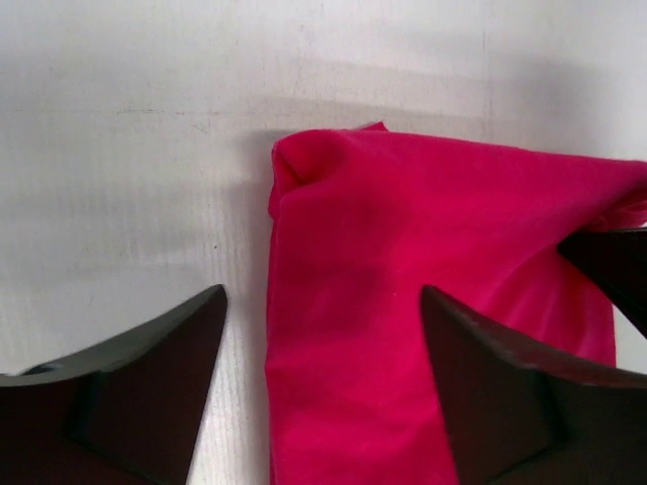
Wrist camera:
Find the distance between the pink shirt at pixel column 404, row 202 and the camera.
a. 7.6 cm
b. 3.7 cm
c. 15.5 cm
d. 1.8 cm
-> c
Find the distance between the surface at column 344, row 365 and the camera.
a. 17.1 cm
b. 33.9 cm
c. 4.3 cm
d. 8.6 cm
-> a
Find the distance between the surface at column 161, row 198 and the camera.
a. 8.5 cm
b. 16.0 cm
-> b
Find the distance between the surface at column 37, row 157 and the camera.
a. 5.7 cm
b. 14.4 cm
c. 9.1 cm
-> b
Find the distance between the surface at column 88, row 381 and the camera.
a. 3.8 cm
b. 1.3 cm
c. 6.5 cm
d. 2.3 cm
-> c
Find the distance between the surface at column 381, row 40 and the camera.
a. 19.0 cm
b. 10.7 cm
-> a
